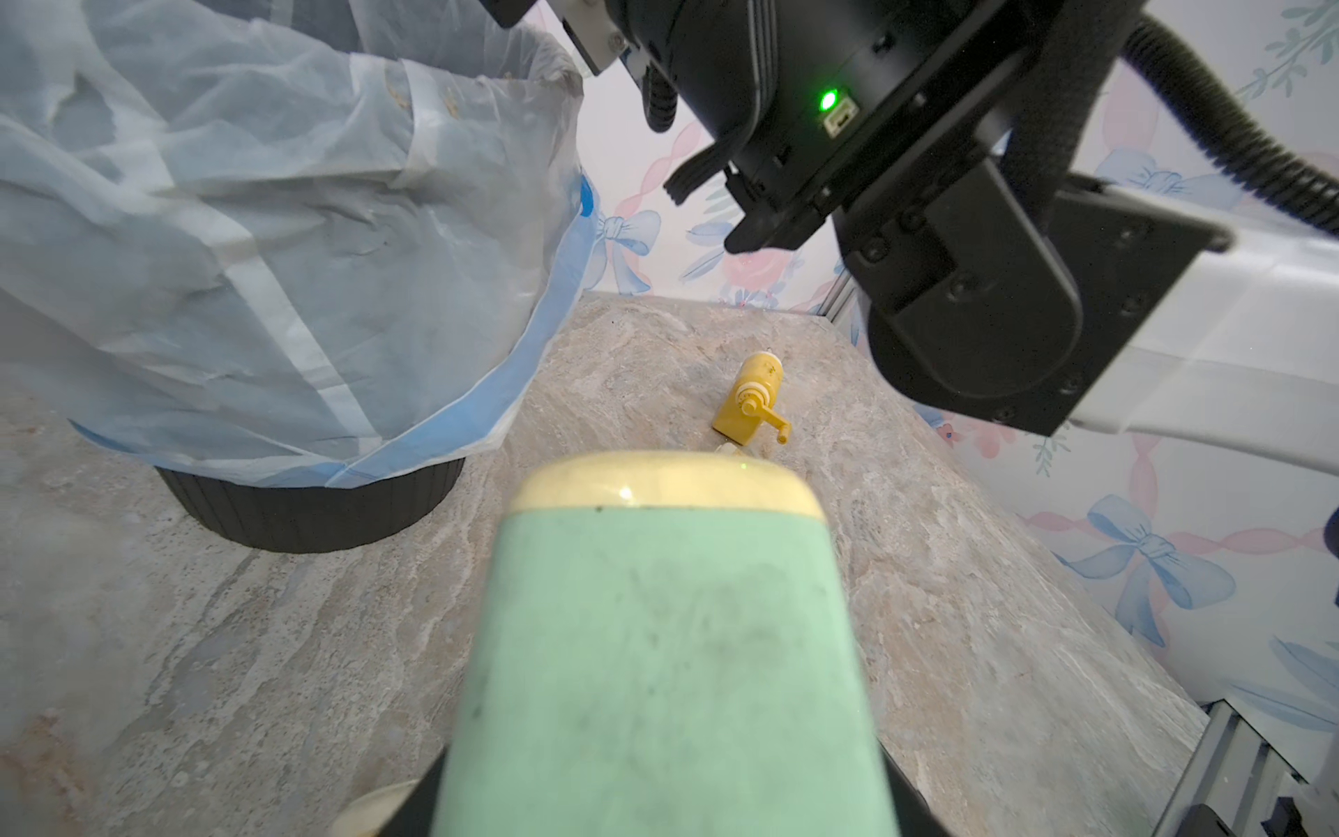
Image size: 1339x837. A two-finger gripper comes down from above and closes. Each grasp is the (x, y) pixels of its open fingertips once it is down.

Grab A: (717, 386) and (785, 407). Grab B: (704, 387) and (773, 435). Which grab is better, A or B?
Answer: A

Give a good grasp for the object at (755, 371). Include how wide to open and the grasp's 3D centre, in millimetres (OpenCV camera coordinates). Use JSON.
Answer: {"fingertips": [[718, 384], [785, 400]], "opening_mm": 85, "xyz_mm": [102, -34, 515]}

